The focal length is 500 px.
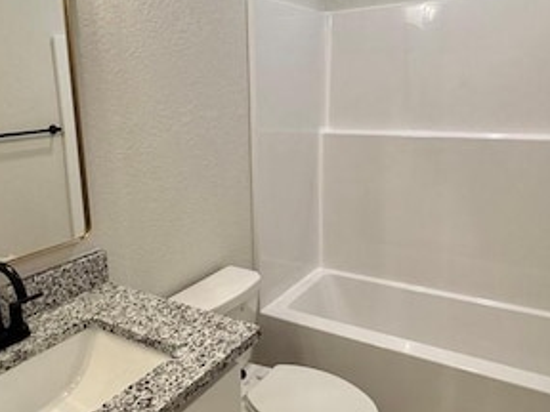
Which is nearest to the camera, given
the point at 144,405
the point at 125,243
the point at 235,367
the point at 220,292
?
the point at 144,405

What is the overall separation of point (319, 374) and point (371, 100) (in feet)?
4.63

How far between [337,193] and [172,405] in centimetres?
191

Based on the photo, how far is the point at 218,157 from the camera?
189 cm

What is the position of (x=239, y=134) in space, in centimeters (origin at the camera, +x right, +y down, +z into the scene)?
(-16, -30, 201)

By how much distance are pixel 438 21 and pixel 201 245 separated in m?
1.53

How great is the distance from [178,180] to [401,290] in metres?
1.46

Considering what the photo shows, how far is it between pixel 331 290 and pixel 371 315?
0.24 m

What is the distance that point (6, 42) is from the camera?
1146 millimetres

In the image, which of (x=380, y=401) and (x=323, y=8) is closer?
(x=380, y=401)

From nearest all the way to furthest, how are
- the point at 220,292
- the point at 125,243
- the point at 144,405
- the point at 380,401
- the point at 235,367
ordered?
1. the point at 144,405
2. the point at 235,367
3. the point at 125,243
4. the point at 220,292
5. the point at 380,401

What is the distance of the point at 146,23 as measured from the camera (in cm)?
150

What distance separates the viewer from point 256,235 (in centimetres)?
221

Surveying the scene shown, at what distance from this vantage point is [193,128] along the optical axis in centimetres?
175

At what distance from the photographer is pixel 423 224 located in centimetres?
256

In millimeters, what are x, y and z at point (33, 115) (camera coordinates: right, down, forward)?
(-640, -239, 1224)

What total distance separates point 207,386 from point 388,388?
1.24 meters

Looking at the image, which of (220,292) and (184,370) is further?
(220,292)

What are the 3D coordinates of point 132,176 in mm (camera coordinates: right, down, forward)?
(-457, -96, 1514)

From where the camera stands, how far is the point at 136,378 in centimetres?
114

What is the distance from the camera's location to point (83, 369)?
1.20m

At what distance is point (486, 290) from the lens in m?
2.50

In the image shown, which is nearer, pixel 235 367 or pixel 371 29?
pixel 235 367
